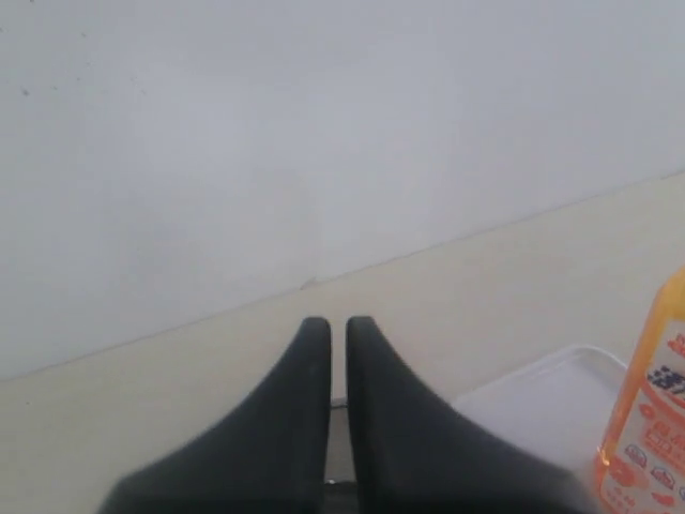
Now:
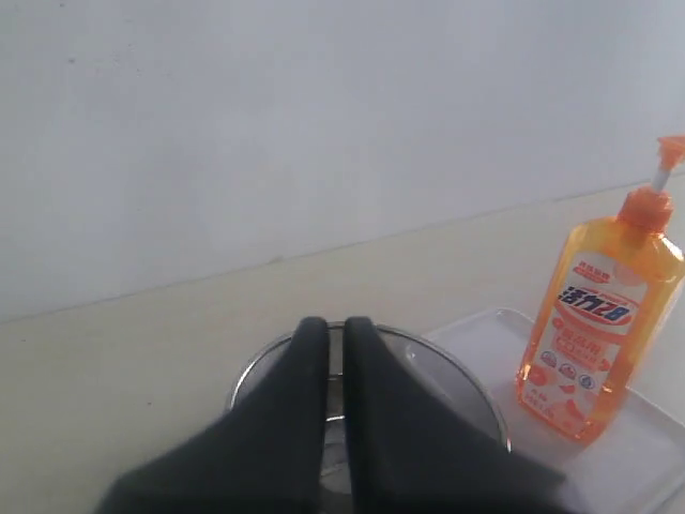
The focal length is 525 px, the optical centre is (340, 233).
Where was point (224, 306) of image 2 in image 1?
[242, 348]
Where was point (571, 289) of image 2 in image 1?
[665, 370]
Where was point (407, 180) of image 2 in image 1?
[463, 181]
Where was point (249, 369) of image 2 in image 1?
hidden
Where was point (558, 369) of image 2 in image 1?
[649, 472]
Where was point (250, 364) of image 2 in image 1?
hidden
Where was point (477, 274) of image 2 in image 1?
[555, 297]
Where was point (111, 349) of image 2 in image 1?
[112, 407]
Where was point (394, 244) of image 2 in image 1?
[451, 258]
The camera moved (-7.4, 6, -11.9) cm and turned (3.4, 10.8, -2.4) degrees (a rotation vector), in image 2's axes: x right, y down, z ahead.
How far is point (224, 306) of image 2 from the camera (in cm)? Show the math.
Same point in image 1: (242, 348)
Lens distortion: small
With the camera's turn undone = (242, 348) rotated by (-3.4, -10.8, 2.4) degrees = (126, 382)
Disparity in x = 126 - 224 = -98 px
Pixels from centre = 126 - 340 = -214 px
Depth = (focal length * move right - pixels from centre * move ahead) / disparity = (525 * (-7.4) - (-214) * (-11.9)) / (-98) = (-3885 - 2546.6) / (-98) = -6431.6 / (-98) = 65.6 cm
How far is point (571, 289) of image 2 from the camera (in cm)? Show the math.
Same point in image 1: (665, 370)
Lens distortion: small
With the camera's turn undone = (665, 370) rotated by (-3.4, -10.8, 2.4) degrees = (539, 401)
Disparity in y = 401 - 289 = 112 px
Pixels from centre = 401 - 233 = 168 px
Depth = (focal length * move down - pixels from centre * move ahead) / disparity = (525 * 6 - 168 * (-11.9)) / 112 = (3150 - (-1999.2)) / 112 = 5149.2 / 112 = 46.0 cm
